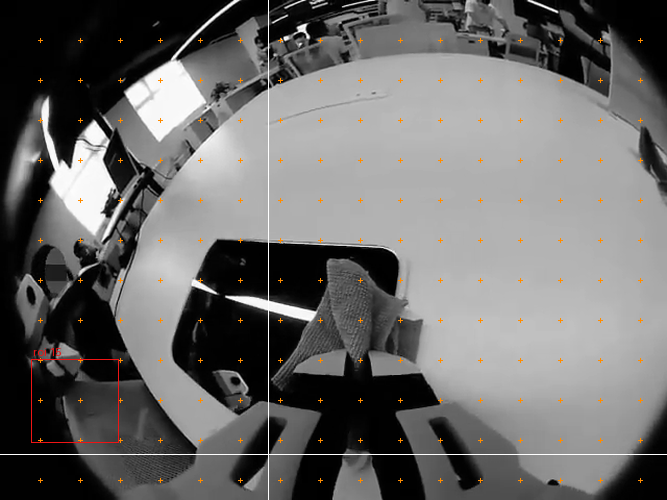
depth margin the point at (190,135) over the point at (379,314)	3329 millimeters
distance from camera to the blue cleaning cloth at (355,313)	109 millimeters
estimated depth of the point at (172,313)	211 millimeters
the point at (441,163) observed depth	200 millimeters
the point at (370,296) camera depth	116 millimeters
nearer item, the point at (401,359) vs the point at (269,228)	The point at (401,359)
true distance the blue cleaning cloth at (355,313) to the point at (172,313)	253 millimeters
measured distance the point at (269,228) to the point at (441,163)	194 millimeters
